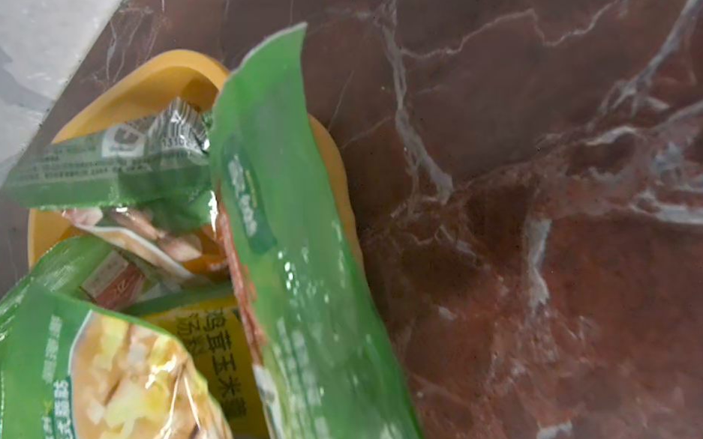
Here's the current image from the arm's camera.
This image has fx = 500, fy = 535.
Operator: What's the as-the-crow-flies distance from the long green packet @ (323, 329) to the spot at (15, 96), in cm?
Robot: ~42.4 centimeters
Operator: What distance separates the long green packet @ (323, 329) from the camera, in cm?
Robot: ~10.7 centimeters
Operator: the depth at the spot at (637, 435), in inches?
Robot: ~6.0 inches
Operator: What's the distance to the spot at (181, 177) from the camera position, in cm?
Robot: ~18.8 centimeters
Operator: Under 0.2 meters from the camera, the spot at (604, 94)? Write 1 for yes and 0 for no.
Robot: 1
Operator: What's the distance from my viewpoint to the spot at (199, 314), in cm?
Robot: ~22.2 centimeters
